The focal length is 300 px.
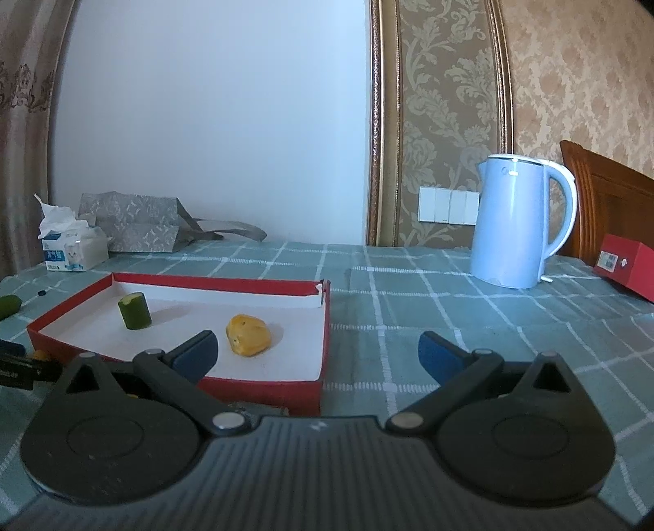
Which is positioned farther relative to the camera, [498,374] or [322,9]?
[322,9]

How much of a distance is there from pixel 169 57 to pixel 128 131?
0.291 metres

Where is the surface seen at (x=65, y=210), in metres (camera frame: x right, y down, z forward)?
(-0.511, -0.099, 0.455)

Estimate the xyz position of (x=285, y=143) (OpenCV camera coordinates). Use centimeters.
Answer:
(-9.0, -33.0, 82.4)

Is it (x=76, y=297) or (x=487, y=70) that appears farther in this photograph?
(x=487, y=70)

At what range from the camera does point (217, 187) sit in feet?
2.846

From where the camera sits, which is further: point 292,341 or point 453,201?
point 453,201

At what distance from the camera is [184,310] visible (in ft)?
1.177

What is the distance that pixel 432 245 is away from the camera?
777 millimetres

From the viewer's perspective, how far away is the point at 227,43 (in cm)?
74.7

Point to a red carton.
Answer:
[628, 266]

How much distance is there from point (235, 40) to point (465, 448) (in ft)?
3.412

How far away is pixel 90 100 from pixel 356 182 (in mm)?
1054

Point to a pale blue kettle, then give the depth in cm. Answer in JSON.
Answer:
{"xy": [517, 223], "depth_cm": 45.0}

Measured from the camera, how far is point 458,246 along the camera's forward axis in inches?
30.45

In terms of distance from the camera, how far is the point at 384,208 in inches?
29.68

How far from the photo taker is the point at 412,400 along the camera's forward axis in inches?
8.76

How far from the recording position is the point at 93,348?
25.2cm

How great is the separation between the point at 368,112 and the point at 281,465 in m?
0.828
